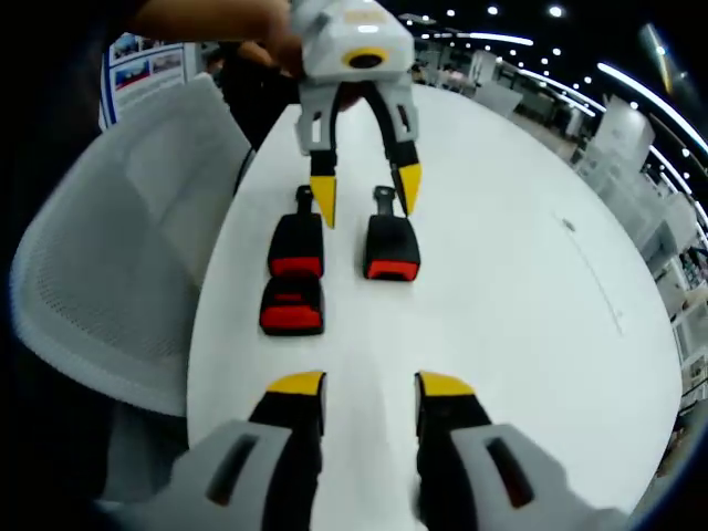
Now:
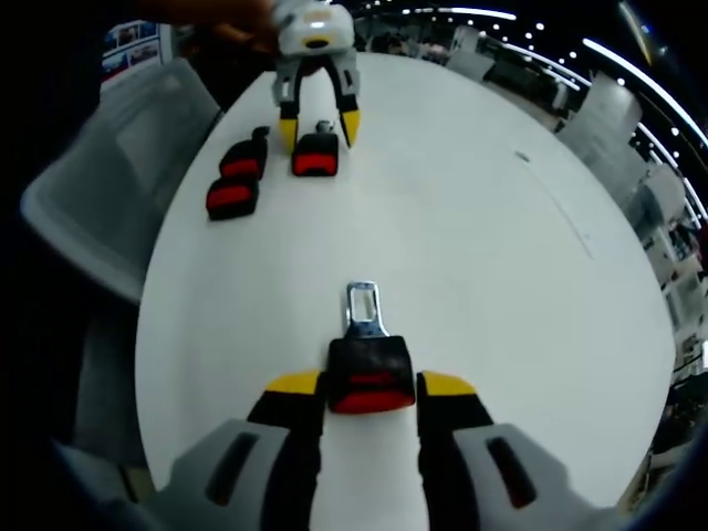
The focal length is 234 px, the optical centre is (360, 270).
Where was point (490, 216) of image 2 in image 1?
[551, 319]
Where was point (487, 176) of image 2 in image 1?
[545, 263]
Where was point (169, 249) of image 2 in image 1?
[213, 363]
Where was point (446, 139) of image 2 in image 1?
[505, 214]
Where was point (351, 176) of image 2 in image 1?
[427, 280]
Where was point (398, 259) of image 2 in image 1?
[480, 390]
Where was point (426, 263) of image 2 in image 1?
[501, 390]
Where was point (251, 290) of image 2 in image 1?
[336, 435]
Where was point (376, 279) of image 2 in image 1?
hidden
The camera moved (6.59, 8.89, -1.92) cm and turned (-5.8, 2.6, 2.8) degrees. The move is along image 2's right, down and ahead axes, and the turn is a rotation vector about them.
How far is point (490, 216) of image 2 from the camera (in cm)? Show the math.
In image 1: (551, 319)
Lens distortion: too large to triangulate
Depth by eye ≈ 23.9 cm
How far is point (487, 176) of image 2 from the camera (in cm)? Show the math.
In image 1: (545, 263)
Lens distortion: too large to triangulate
Depth by eye ≈ 28.9 cm
